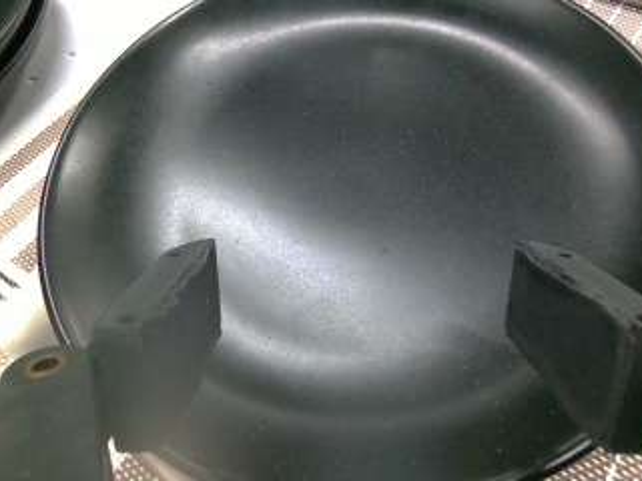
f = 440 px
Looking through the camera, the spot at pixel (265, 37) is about 19.3 cm away.
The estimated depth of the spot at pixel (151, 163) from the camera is 16.7 cm.
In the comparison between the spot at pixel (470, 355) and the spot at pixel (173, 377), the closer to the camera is the spot at pixel (173, 377).
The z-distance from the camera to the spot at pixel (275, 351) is 13.1 cm.
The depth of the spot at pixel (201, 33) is 18.7 cm.
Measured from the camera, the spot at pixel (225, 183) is 16.4 cm away.
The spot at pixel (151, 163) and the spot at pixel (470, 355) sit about 13.2 cm from each other.
